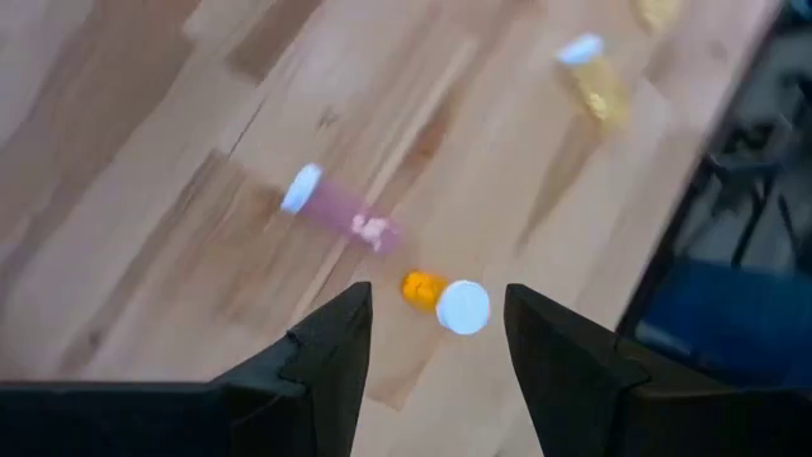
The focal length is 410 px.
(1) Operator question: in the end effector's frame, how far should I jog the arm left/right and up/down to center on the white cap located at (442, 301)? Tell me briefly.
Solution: Move 0.6cm right and 4.5cm down.
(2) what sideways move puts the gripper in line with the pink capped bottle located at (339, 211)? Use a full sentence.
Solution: The TCP must translate sideways to align with the pink capped bottle located at (339, 211), by 5.1cm left.
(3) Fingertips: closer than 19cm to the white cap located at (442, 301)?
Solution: yes
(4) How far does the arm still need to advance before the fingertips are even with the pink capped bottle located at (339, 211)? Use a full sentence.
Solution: The axial distance from the jaws to the pink capped bottle located at (339, 211) is 13.1cm.
